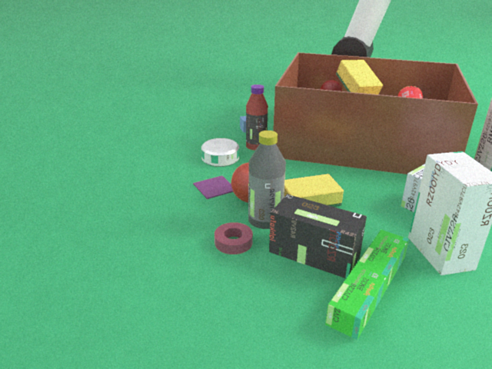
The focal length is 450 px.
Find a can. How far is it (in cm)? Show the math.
Location: (220, 152)
Edges: (201, 152), (238, 152)
Size in the image = 238 - 201 = 37 px
Actual size: about 8.2 cm
Distance = focal length * actual size / size in the image = 450 * 8.2 / 37 = 99.7 cm
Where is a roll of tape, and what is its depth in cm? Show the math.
Location: (233, 244)
Edges: (214, 238), (252, 238)
Size in the image = 252 - 214 = 38 px
Actual size: about 6.2 cm
Distance = focal length * actual size / size in the image = 450 * 6.2 / 38 = 73.4 cm
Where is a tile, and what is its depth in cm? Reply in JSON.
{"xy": [214, 187], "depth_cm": 91.9}
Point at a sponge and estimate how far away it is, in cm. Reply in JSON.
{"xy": [316, 189], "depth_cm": 85.0}
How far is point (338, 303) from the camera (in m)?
0.592
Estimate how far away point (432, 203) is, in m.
0.699
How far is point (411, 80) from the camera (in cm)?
116.4
